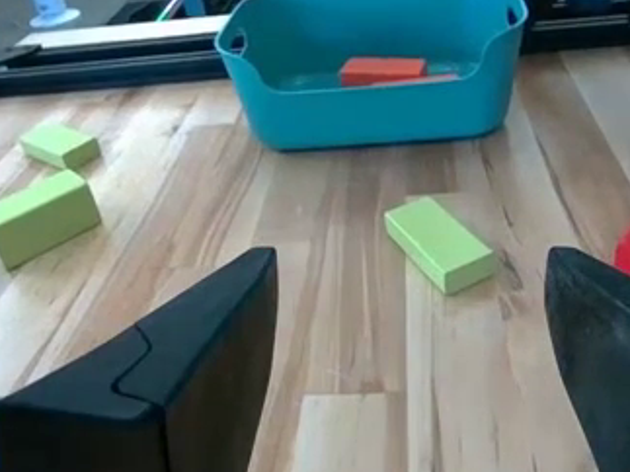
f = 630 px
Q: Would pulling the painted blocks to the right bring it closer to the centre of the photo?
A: No.
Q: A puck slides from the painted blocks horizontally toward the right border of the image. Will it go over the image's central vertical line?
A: No.
